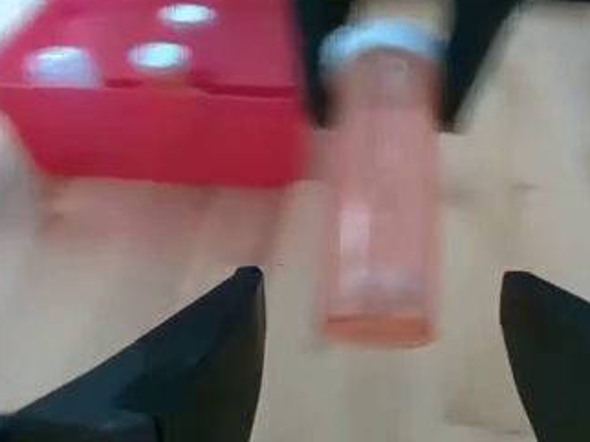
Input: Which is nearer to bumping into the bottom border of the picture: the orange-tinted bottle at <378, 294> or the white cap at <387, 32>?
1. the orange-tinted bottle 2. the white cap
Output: 1
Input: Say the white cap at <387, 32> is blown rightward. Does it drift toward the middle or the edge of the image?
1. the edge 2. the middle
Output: 1
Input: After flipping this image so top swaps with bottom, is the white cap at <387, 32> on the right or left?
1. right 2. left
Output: 1
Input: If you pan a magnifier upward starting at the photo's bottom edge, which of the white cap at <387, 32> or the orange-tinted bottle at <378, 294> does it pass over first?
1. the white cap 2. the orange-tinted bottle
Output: 2
